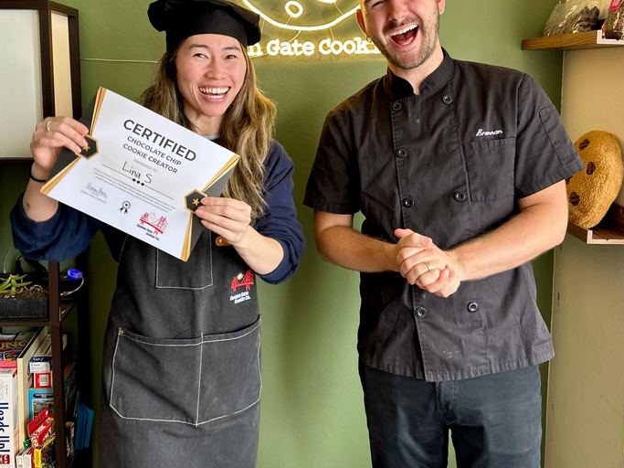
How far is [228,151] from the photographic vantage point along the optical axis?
1.48 m

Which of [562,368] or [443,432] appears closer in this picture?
[443,432]

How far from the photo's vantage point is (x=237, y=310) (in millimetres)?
1695

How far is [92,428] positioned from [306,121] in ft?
4.54

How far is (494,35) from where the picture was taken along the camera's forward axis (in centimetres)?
220

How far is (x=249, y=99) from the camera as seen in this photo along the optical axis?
1.68 meters

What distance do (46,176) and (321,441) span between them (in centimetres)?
147

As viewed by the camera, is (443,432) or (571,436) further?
(571,436)

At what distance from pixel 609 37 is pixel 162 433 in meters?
1.63

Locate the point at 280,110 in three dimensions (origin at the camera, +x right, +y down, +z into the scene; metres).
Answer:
(-0.11, -0.44, 2.24)

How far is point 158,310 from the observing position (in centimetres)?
163

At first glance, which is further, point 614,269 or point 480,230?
point 614,269

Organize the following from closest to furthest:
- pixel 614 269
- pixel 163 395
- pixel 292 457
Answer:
pixel 163 395
pixel 614 269
pixel 292 457

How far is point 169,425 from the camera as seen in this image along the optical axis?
163 centimetres

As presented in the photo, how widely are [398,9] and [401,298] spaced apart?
2.49ft

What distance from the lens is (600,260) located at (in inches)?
80.4

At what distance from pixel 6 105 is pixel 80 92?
0.33 m

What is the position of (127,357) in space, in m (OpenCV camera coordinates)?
(-0.48, 0.32, 1.64)

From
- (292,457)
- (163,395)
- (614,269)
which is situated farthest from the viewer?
(292,457)

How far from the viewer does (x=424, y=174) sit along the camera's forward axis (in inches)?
66.4

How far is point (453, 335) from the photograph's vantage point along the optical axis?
65.1 inches

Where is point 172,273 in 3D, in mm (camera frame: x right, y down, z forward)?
(-362, 103, 1642)

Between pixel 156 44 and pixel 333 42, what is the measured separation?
608 mm
